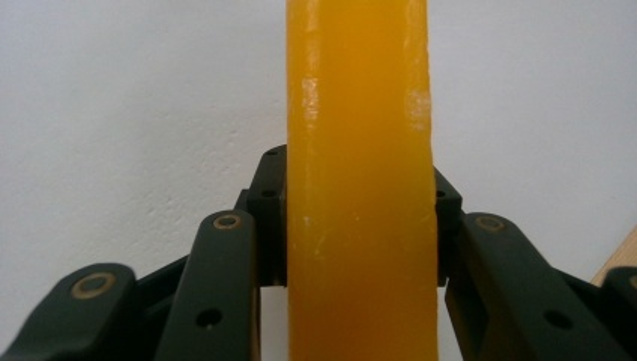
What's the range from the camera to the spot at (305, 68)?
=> 3.0 in
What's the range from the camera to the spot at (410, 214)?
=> 2.9 in
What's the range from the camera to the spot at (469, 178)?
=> 6.0 in
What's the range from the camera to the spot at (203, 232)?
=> 2.8 in
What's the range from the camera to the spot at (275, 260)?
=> 3.3 in
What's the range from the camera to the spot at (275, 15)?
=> 6.2 in
